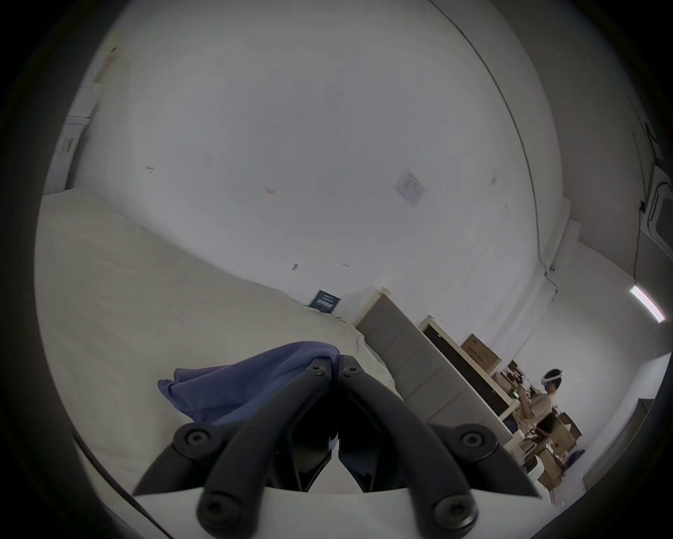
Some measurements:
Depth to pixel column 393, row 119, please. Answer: 89.2 centimeters
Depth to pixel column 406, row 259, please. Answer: 136.9 centimeters
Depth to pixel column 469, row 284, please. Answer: 183.7 centimeters
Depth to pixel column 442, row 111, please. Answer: 92.7 centimeters
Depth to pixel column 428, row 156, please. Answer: 105.8 centimeters
